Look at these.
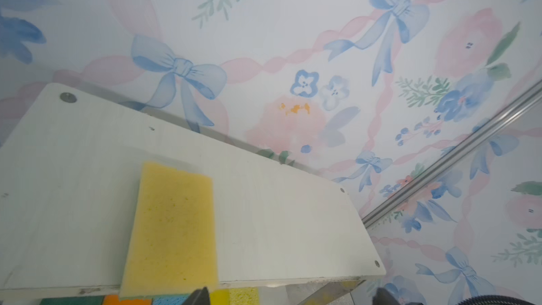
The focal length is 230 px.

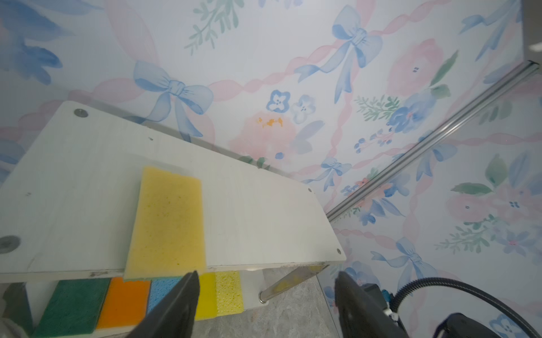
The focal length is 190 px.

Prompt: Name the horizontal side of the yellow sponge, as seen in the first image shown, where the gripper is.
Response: right

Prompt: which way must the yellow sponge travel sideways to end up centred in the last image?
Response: right

